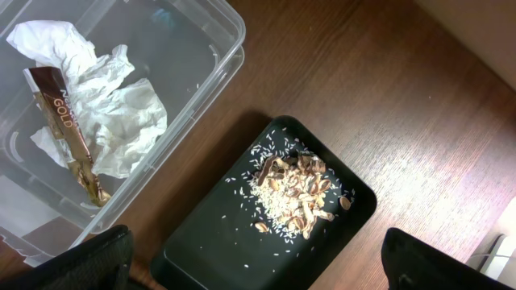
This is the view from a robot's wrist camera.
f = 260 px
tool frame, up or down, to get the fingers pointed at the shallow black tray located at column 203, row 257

down

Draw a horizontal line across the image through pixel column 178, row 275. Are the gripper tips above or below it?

above

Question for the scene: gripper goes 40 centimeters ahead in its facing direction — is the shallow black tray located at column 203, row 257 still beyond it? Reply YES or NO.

NO

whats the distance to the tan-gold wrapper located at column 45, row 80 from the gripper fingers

approximately 30.8 centimeters

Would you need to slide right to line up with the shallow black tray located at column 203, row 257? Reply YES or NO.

NO

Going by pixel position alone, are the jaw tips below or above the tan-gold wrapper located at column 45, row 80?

below

